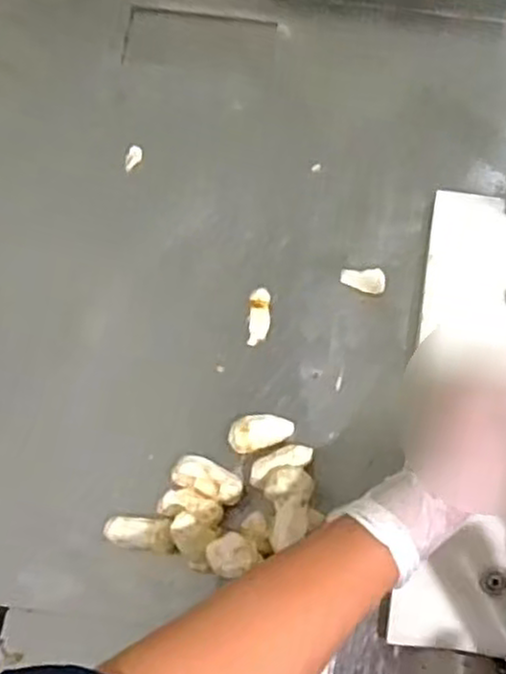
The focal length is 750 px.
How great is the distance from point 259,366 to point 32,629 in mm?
232

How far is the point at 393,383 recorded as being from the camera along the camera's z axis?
517 mm

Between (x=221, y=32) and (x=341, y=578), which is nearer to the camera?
(x=341, y=578)

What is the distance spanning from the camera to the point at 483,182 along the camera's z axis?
547 mm

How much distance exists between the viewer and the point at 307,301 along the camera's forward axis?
549 millimetres

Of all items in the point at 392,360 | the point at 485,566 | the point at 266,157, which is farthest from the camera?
the point at 266,157

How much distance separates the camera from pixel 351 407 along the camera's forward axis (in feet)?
1.716

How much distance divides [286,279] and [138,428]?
15.0 centimetres

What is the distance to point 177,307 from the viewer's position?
0.562 metres

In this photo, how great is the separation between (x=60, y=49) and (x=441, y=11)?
303mm

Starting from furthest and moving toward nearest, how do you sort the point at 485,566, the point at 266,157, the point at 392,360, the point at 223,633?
the point at 266,157 → the point at 392,360 → the point at 485,566 → the point at 223,633

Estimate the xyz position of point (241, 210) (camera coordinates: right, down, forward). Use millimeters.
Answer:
(-5, -93, 571)

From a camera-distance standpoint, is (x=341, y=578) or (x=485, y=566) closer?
(x=341, y=578)

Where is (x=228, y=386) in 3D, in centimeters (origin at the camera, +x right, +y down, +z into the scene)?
(-1.5, 3.7, 53.9)

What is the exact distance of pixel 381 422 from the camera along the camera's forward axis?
0.512 metres

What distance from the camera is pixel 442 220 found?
1.742 feet

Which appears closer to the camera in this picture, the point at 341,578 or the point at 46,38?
the point at 341,578

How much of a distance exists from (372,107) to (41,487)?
1.199ft

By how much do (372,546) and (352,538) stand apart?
0.037ft

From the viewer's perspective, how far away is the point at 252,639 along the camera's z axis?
1.114 feet

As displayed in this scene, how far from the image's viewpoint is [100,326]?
0.568 m

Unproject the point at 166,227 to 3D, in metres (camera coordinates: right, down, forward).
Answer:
(-0.061, -0.080, 0.578)

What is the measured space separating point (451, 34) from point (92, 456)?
1.389ft
